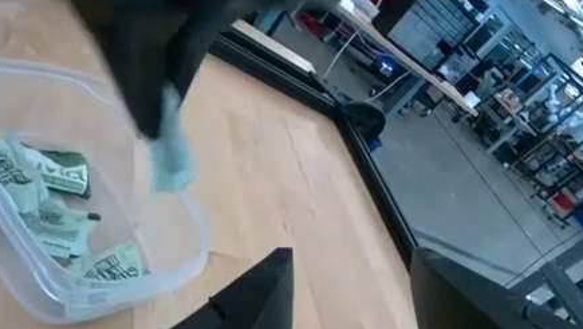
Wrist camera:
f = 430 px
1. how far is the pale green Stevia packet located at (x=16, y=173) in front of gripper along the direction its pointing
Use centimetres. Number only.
12.2
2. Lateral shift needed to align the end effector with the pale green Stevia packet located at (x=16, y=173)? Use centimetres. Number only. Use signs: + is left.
16.8
